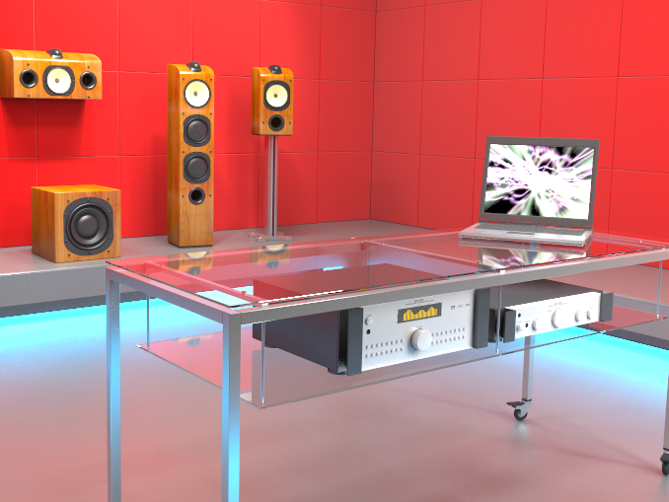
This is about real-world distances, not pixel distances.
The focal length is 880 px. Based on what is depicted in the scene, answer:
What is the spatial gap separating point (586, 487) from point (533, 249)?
0.72m

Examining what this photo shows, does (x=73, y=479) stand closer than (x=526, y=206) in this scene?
Yes

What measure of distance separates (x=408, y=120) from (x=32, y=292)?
9.74 feet

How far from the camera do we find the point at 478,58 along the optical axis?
554 centimetres

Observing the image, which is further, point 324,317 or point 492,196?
point 492,196

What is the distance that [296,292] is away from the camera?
5.68 ft

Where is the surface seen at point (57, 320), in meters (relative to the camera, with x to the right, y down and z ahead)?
(-1.36, 0.34, 4.25)

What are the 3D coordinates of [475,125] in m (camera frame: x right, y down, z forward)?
(0.89, -0.80, 5.60)

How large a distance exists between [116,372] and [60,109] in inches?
127

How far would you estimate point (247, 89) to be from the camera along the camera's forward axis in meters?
5.66

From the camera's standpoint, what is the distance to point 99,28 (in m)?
4.97

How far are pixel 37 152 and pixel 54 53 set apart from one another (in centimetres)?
58

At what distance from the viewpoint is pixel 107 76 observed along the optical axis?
16.5 feet

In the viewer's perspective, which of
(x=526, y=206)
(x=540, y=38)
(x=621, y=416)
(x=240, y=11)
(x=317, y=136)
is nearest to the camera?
(x=526, y=206)

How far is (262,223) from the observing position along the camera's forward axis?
19.3 ft

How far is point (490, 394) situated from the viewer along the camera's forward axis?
10.9 ft

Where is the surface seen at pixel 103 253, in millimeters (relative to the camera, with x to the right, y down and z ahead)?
(-1211, 16, 4532)

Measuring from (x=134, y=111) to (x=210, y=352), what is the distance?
3.43 meters

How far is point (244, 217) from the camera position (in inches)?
228

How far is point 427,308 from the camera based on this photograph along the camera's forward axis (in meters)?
1.98

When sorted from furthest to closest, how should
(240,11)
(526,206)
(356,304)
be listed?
(240,11), (526,206), (356,304)

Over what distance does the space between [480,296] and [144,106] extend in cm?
362

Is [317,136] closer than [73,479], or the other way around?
[73,479]
